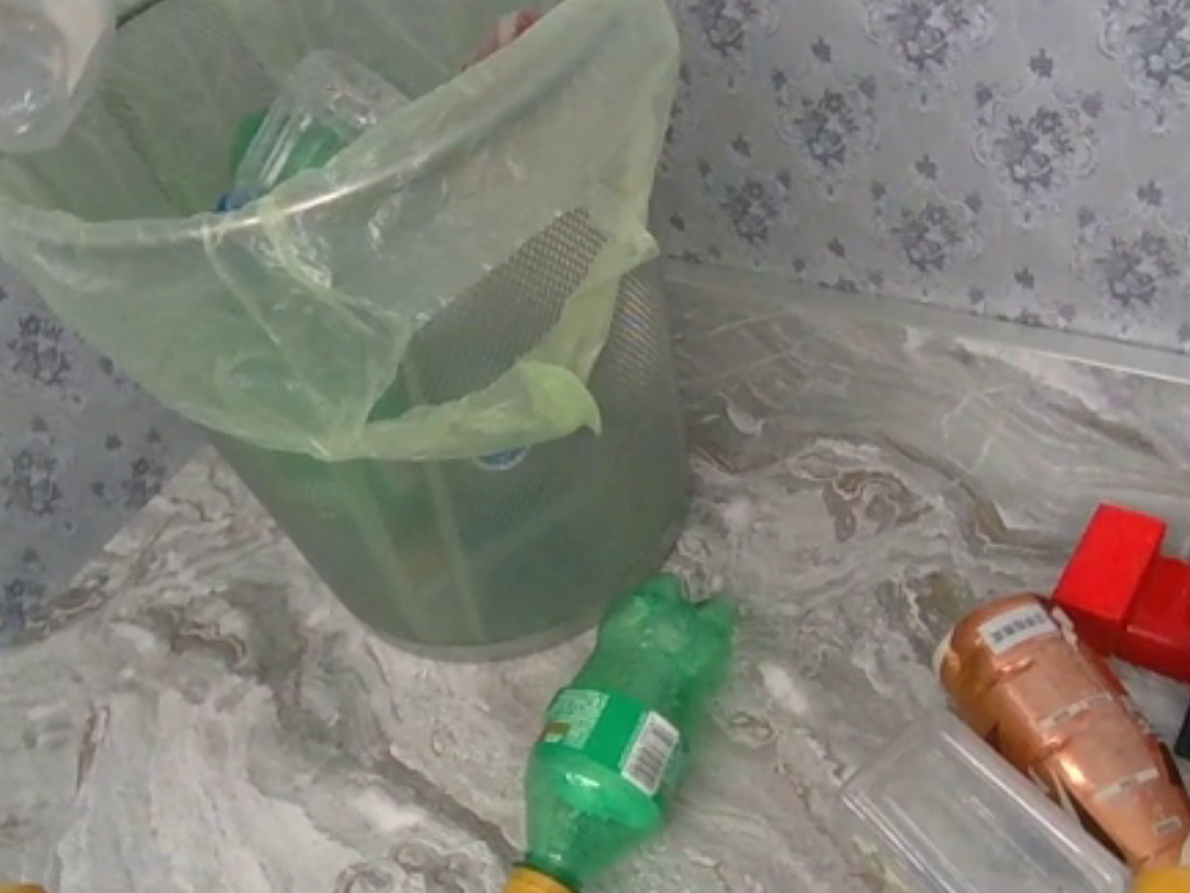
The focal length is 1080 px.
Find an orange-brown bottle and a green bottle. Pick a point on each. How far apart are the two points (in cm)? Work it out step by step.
Orange-brown bottle: pixel (1037, 693), depth: about 40.3 cm
Green bottle: pixel (611, 756), depth: about 43.0 cm
Difference in the image plane: about 16.3 cm
Depth difference = 43.0 - 40.3 = 2.7 cm
Total distance = sqrt(difference in the image plane^2 + depth difference^2) = sqrt(16.3^2 + 2.7^2) = 16.5 cm
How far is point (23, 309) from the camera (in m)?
0.66
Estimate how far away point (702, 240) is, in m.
0.73
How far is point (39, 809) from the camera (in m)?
0.56
